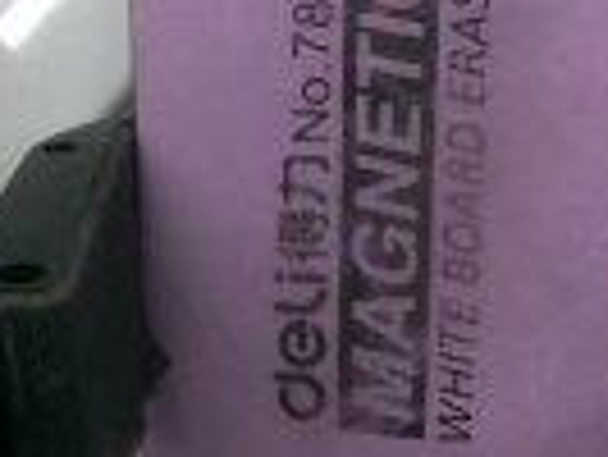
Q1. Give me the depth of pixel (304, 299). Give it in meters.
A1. 0.105 m.

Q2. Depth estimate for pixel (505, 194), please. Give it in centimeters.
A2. 10.0 cm.

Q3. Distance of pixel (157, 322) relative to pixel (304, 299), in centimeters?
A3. 1.7 cm.

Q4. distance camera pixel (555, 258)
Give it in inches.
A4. 3.9 in.

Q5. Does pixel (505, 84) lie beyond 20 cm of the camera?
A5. No.

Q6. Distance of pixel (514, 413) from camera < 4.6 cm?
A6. No.

